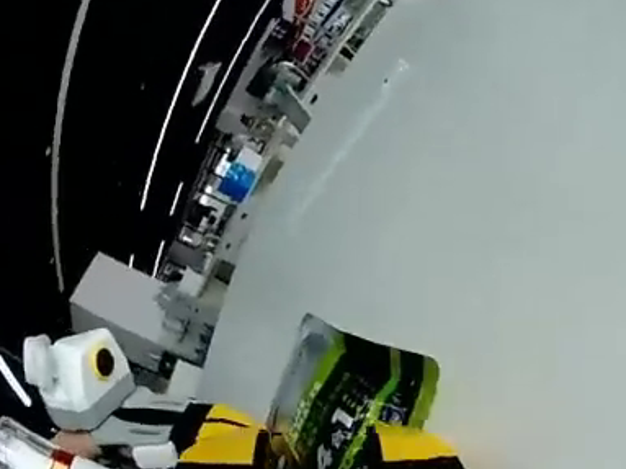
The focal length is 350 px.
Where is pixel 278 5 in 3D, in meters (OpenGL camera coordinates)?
(-0.626, 4.159, -5.203)

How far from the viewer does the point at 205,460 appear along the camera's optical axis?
7.6 centimetres

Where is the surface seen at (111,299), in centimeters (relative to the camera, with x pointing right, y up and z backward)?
(-261.9, -77.7, -387.7)

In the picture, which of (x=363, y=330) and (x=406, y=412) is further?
(x=363, y=330)

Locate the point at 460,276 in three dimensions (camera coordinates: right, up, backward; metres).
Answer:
(0.058, -0.016, -0.126)

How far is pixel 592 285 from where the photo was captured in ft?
0.230

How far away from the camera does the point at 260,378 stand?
306 millimetres

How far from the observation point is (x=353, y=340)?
161 mm

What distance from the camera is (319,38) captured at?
172.11 inches

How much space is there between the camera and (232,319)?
0.608m

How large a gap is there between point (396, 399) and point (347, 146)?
1.130ft

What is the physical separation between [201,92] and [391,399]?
603.3 centimetres

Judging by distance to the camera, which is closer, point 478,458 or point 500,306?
point 478,458

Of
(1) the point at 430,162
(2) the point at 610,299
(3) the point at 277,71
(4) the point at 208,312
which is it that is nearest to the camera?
(2) the point at 610,299

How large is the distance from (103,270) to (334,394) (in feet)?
16.051

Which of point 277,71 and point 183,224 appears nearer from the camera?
point 277,71

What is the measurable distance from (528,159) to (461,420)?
0.334ft

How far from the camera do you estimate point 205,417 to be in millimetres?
212

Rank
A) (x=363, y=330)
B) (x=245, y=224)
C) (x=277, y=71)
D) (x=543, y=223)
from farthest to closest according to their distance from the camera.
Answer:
1. (x=277, y=71)
2. (x=245, y=224)
3. (x=363, y=330)
4. (x=543, y=223)

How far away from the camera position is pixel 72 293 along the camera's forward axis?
3749mm

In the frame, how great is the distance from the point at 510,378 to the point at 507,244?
0.162 ft

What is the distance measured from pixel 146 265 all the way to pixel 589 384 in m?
6.287

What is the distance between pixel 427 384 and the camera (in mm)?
109
